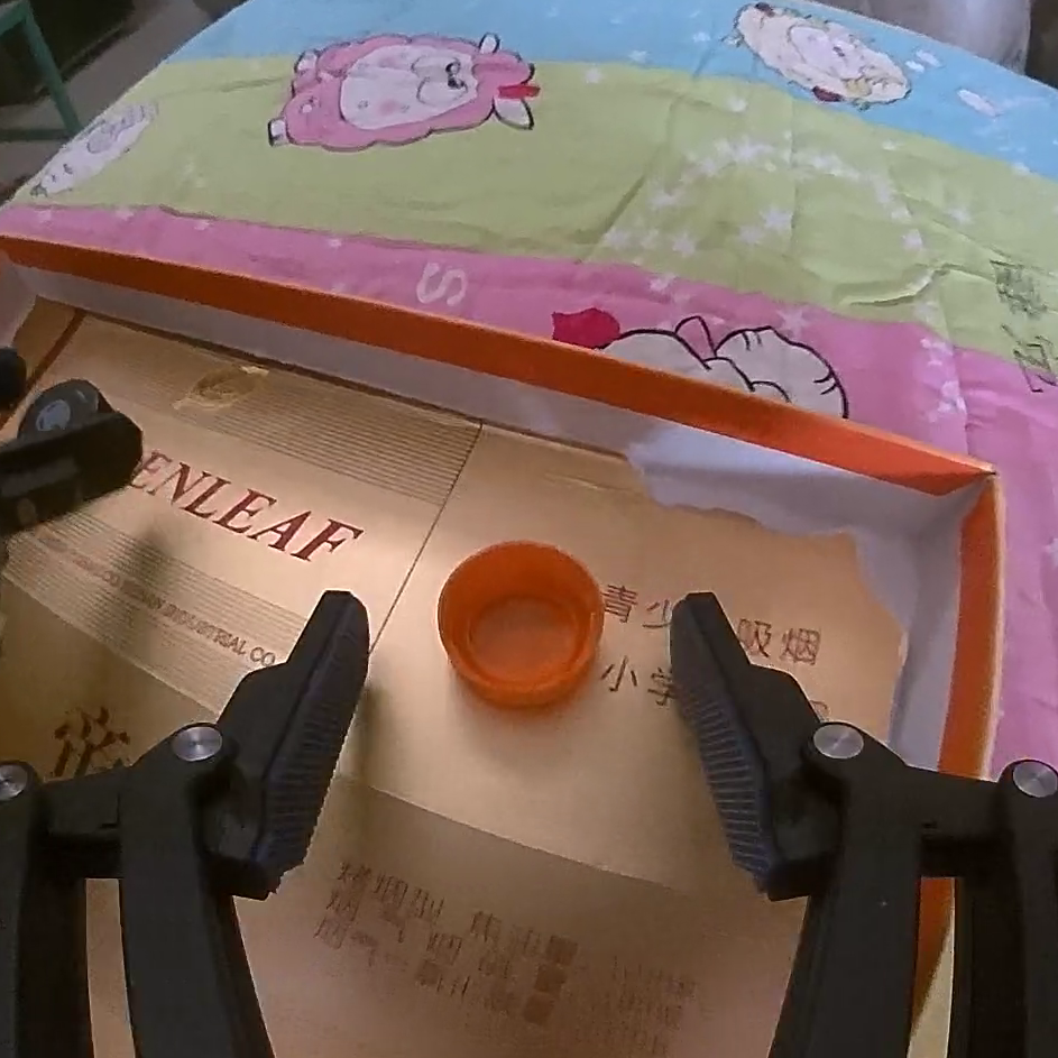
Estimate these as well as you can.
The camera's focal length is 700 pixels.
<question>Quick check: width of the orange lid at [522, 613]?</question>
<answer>It's about 3.0 cm across.</answer>
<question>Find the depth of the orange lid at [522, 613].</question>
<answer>Roughly 13.3 cm.</answer>
